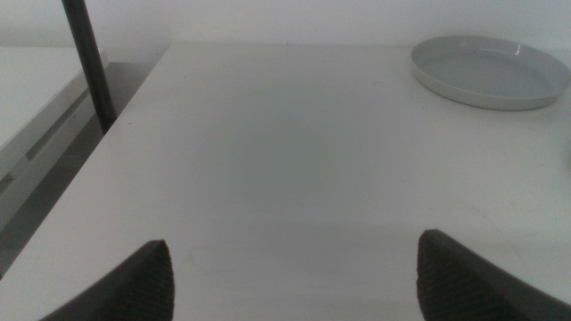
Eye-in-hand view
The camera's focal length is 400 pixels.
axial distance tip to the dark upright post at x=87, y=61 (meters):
0.302
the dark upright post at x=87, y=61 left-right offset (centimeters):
19.3 left
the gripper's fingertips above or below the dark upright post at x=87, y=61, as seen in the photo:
below
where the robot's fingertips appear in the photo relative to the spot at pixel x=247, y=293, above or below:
above
